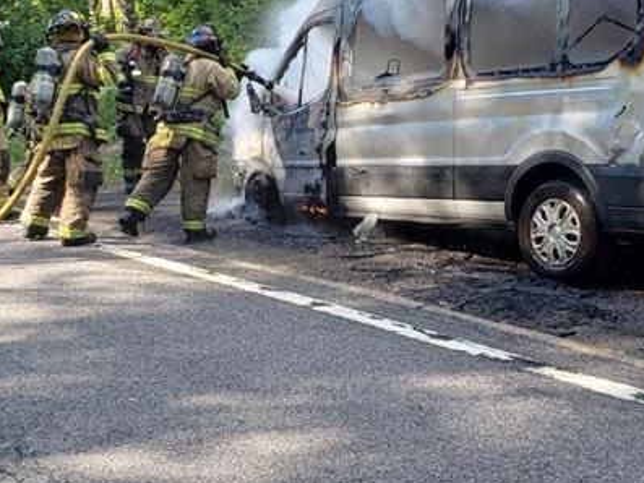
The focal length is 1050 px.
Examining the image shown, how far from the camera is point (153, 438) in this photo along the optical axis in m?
3.70

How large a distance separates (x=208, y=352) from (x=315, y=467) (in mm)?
1438

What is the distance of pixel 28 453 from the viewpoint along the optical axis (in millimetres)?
3580

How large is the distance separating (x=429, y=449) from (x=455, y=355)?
1.23 m

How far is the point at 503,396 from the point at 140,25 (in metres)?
7.01

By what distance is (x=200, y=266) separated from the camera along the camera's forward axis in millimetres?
6976

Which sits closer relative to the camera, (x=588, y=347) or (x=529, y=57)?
(x=588, y=347)

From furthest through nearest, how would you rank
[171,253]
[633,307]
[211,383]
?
[171,253]
[633,307]
[211,383]

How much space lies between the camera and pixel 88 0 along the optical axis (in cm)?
2796

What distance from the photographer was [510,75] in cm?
653

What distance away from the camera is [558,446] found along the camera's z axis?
3.67m

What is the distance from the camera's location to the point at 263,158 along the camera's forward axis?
896 cm

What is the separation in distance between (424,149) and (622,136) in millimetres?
1635

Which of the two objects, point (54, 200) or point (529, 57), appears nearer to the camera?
point (529, 57)

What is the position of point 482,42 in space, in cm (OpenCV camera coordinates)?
(104, -129, 672)

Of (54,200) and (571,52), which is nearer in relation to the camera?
(571,52)

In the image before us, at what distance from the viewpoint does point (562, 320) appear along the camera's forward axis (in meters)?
5.60

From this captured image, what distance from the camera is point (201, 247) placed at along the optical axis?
7839 millimetres

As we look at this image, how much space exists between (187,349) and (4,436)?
4.04 ft

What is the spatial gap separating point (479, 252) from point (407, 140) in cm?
100

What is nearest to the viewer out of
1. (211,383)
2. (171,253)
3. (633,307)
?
(211,383)

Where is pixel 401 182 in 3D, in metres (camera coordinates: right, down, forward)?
(0.56, -0.42, 7.39)

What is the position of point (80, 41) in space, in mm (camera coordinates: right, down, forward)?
(-1969, -1630, 8453)
